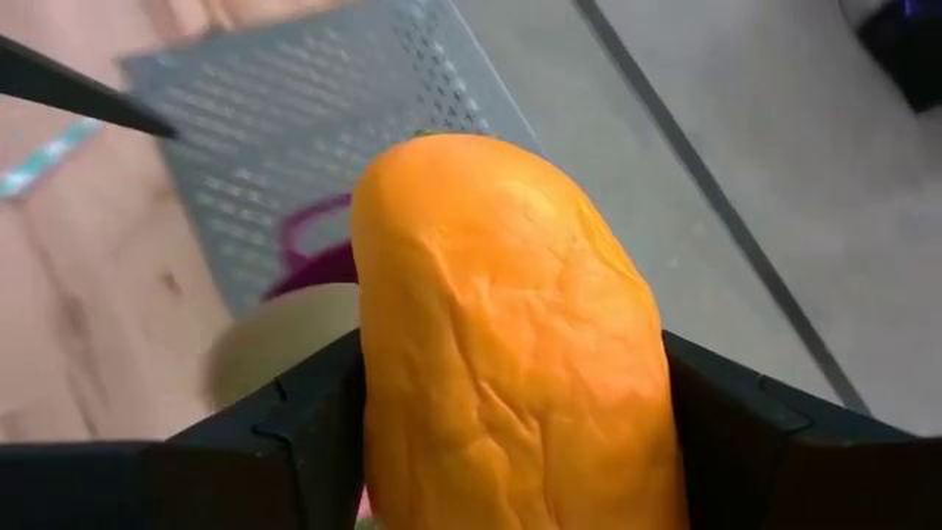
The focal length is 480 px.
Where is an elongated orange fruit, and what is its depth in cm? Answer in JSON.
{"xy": [510, 339], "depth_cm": 6.9}
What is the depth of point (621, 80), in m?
1.669
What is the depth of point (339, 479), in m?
0.076
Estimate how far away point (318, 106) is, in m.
0.297
